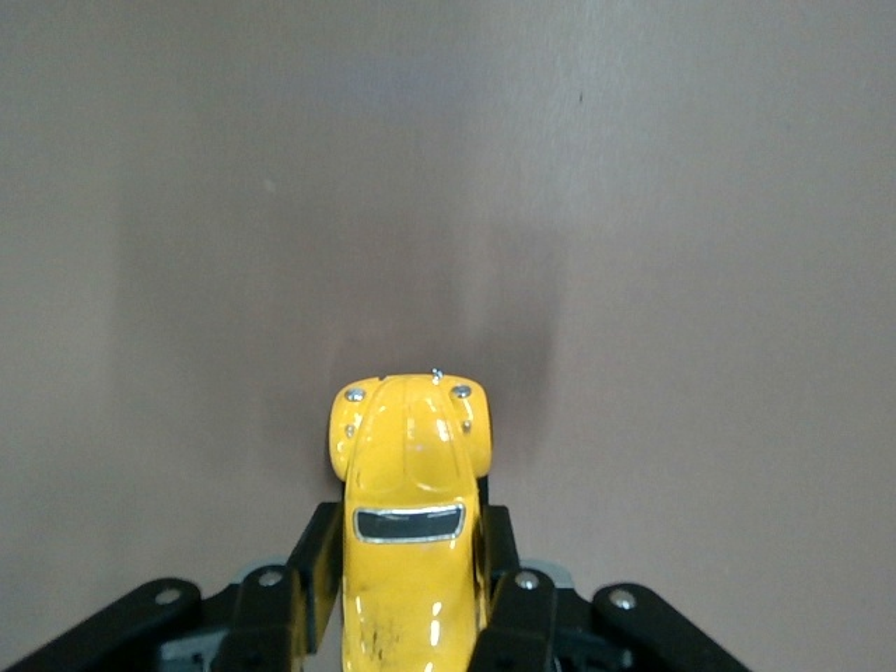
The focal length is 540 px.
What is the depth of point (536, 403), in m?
0.173
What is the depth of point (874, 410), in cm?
17.7
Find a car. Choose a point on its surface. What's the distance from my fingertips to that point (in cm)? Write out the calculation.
Where the fingertips would meet: pixel (415, 535), depth ≈ 16.4 cm
Car: pixel (408, 517), depth ≈ 13.8 cm
Forward = object depth - fingertip depth = 13.8 - 16.4 = -2.6 cm
Right of the fingertips ≈ 0.0 cm
Down from the fingertips ≈ -1.4 cm
Total distance = sqrt(forward^2 + right^2 + down^2) = sqrt((-2.6)^2 + 0.0^2 + (-1.4)^2) = 3.0 cm
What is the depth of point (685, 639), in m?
0.097
